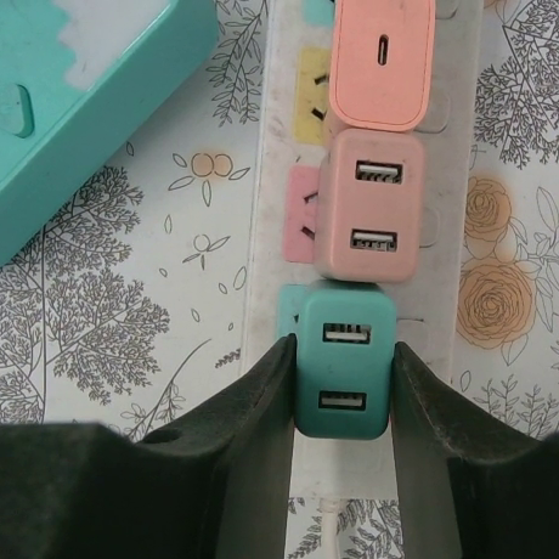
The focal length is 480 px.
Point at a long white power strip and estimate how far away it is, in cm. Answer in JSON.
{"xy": [336, 468], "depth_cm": 17.4}
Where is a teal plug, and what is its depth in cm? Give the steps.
Location: (345, 327)
Endpoints: (297, 358), (390, 362)
Size in the image = sqrt((390 - 297)^2 + (362 - 358)^2) = 93 px
Actual size: about 2.5 cm
Depth = focal length * actual size / size in the image = 480 * 2.5 / 93 = 12.9 cm
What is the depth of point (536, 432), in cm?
21.5
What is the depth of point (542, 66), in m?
0.209
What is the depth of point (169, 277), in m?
0.193
